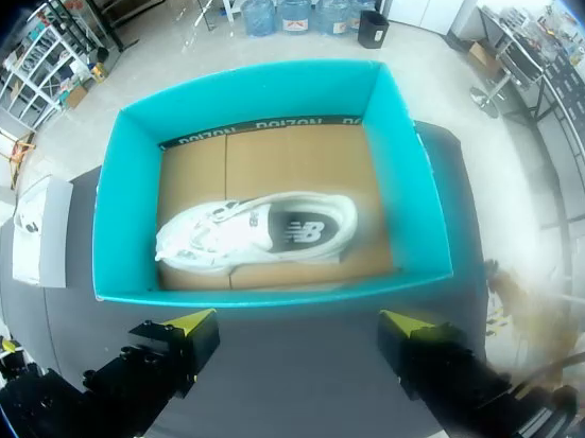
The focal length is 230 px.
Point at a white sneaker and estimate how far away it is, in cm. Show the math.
Location: (214, 238)
Opposite edges: (252, 199), (259, 263)
Span in pixels = sqrt((259 - 252)**2 + (263 - 199)**2) = 64 px
Actual span ~ 7.3 cm
Distance = focal length * actual span / span in pixels = 230 * 7.3 / 64 = 26.2 cm
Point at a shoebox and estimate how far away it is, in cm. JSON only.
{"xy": [323, 126], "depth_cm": 36.6}
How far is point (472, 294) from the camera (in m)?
0.323
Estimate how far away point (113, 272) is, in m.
0.216
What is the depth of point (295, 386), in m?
0.307
